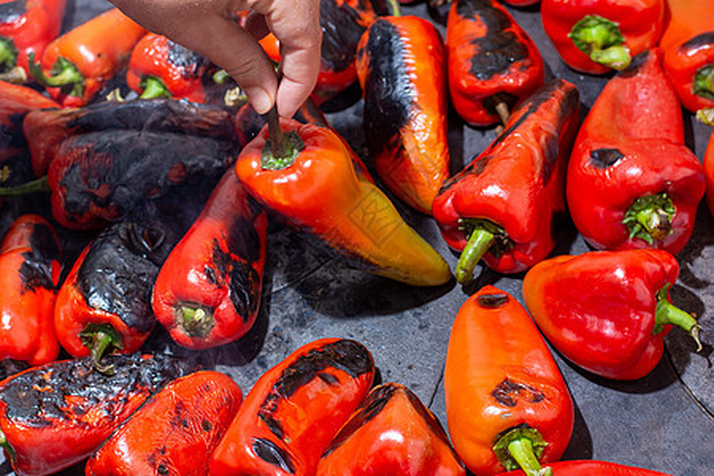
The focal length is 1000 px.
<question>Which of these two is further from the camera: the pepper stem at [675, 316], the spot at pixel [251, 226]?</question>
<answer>the spot at pixel [251, 226]</answer>
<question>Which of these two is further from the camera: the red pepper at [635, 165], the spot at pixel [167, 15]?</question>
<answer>the red pepper at [635, 165]</answer>
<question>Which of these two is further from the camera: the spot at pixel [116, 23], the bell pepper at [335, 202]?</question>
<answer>the spot at pixel [116, 23]</answer>
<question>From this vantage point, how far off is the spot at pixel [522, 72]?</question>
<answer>about 56.9 cm</answer>
